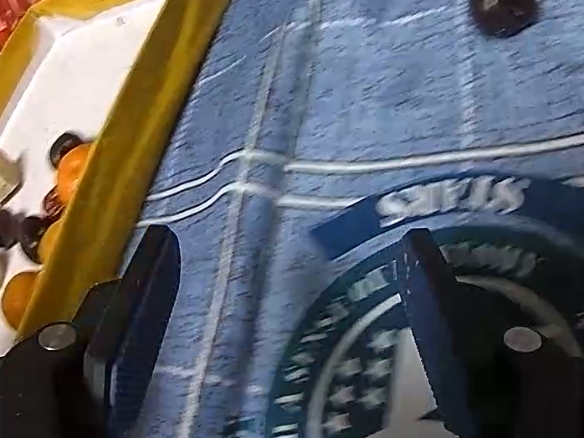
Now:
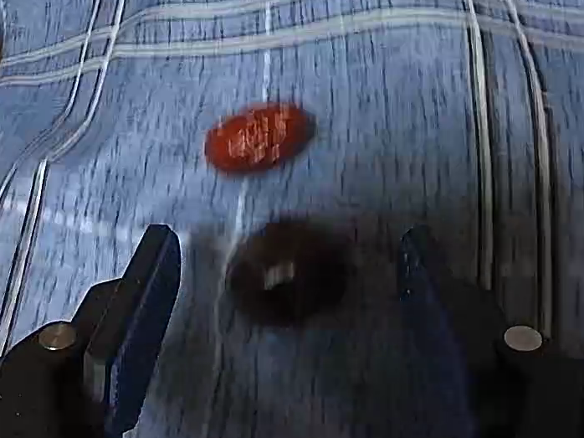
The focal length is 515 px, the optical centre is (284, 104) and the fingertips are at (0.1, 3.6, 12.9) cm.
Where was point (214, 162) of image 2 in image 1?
out of view
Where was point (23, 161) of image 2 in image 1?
[295, 6]
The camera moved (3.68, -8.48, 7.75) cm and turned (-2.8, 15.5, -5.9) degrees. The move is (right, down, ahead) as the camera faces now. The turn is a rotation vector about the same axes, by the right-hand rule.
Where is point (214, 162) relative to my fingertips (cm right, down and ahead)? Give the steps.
Same point in image 1: out of view, so can't triangulate
Depth by eye ≈ 14.7 cm
Right of the camera = (x - centre x) × depth / focal length = (214 - 284) × 14.7 / 515 = -2.0 cm
Down from the camera = (y - centre y) × depth / focal length = (162 - 104) × 14.7 / 515 = 1.7 cm
From the fingertips = (right, down, depth) - fingertips = (-2.0, 1.7, 14.7) - (0.1, 3.6, 12.9) = (-2.1, -1.9, 1.8) cm
Is that point where the fingertips would close? no
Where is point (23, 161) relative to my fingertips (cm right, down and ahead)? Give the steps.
Same point in image 1: (295, 6)
Lens distortion: noticeable, but triangulation still works here
Corrected for the turn = (295, 6) rotated by (2.8, -15.5, 5.9) degrees = (165, -29)
Shift in y = -29 - 161 = -190 px
Pixels from centre = -29 - 104 = -133 px
Depth = (focal length × move down - pixels from centre × move ahead) / shift = (515 × (-8.48) - (-133) × 7.75) / (-190) = (-4367.2 - (-1030.75)) / (-190) = -3336.45 / (-190) = 17.6 cm
Right of the camera ≈ -9.9 cm
Down from the camera ≈ 2.2 cm
From the fingertips = (right, down, depth) - fingertips = (-9.9, 2.2, 17.6) - (0.1, 3.6, 12.9) = (-10.0, -1.4, 4.7) cm
Is that point where the fingertips would close? no
